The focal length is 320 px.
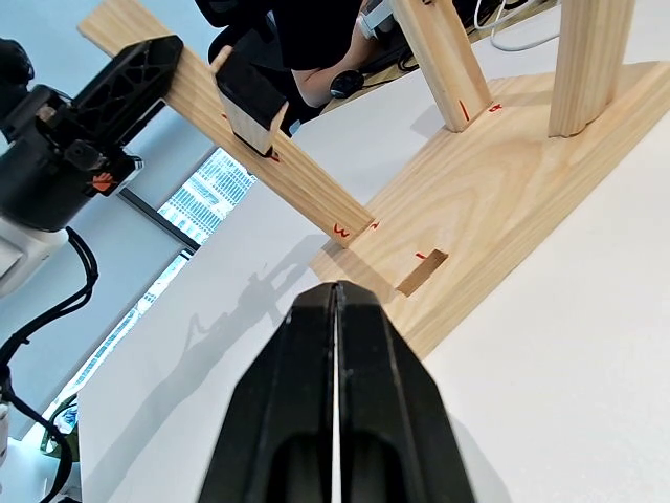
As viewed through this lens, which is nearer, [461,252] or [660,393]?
[660,393]

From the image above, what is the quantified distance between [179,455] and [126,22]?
316 millimetres

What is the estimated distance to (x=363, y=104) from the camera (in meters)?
0.54

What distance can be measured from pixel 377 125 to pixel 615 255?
35.6cm

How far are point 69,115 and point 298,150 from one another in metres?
0.13

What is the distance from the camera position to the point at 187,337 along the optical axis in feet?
1.35

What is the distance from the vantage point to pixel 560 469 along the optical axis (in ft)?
0.40

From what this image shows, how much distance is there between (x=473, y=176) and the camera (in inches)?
8.53

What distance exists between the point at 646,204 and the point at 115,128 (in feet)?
0.96

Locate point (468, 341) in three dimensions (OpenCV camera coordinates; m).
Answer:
(0.074, 0.039, 0.175)

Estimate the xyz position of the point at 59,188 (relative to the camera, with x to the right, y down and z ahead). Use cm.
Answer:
(-16.9, -5.0, 19.4)

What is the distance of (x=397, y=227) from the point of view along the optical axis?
0.24 meters

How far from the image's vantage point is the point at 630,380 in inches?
4.90

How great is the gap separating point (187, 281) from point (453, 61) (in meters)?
0.50

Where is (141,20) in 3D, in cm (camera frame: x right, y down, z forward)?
(-10.9, -14.1, 17.8)

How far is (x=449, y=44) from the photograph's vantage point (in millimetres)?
236

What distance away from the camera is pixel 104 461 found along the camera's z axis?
1.149 feet

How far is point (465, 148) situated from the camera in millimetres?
246

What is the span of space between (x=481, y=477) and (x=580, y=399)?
0.05 m

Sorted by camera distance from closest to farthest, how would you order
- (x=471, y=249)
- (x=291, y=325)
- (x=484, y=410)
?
1. (x=291, y=325)
2. (x=484, y=410)
3. (x=471, y=249)

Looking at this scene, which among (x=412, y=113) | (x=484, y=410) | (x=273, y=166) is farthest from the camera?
(x=412, y=113)

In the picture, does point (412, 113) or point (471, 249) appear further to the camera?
point (412, 113)

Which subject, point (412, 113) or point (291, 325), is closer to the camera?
point (291, 325)
